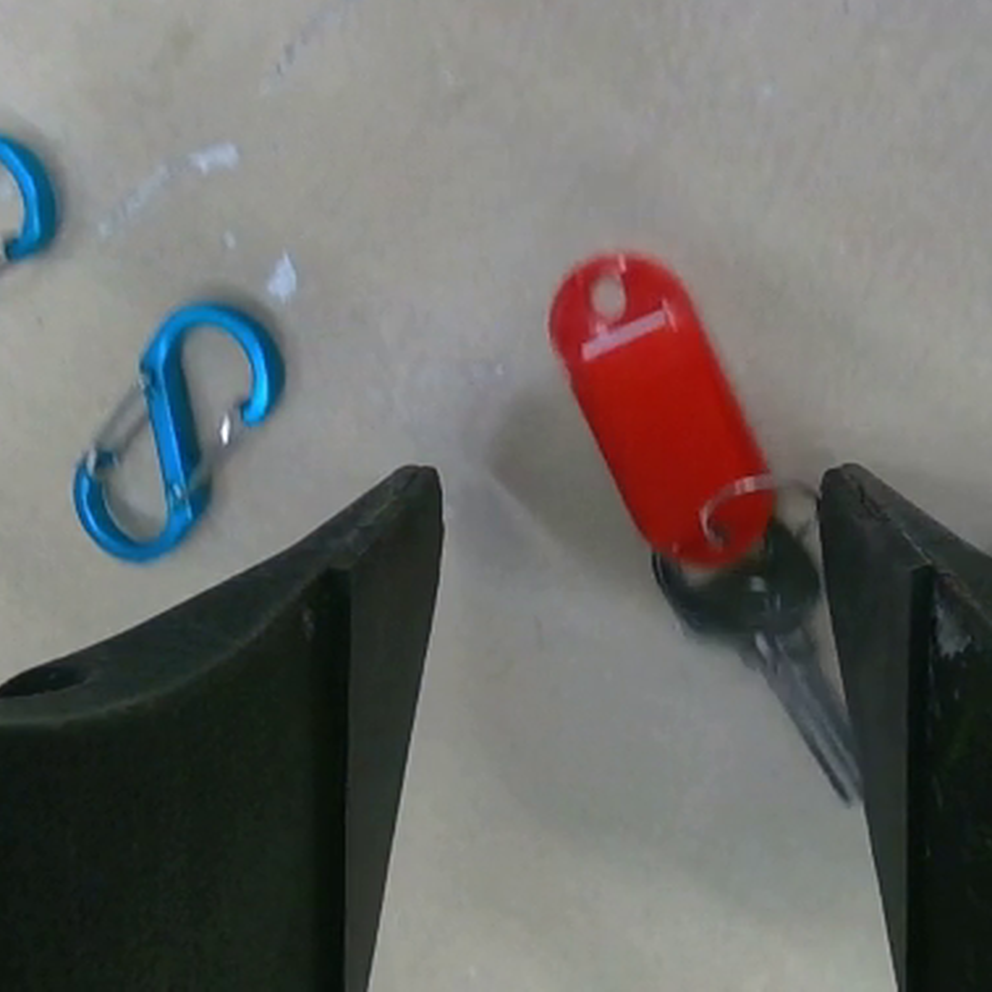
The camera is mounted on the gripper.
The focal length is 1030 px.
Question: For someone standing in front of the camera and facing it, is the blue clip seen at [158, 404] to their right or left?
Answer: right

Question: Cutting the photo along a vertical line between the red-tagged key seen at [634, 349] and the blue clip, which half, right or left, would the blue clip end up in?
Answer: left

